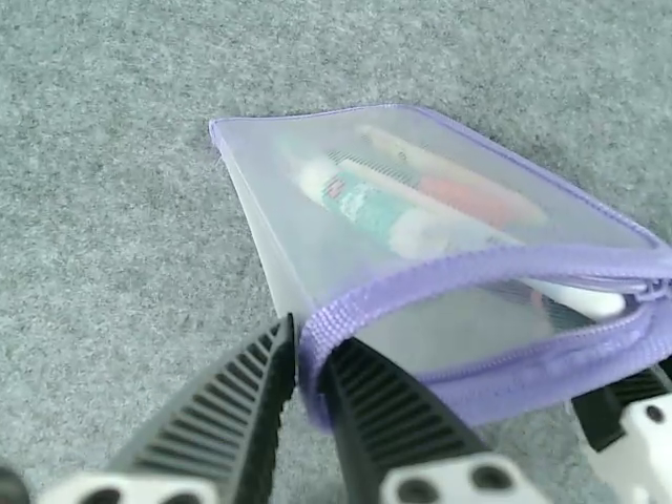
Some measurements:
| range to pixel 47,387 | 27.1 centimetres. |
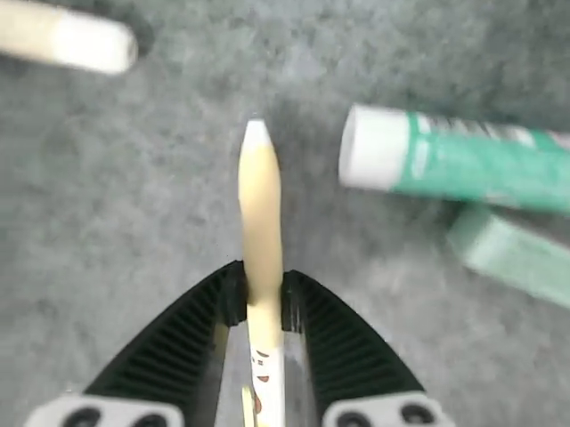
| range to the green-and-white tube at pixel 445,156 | 9.7 centimetres. |
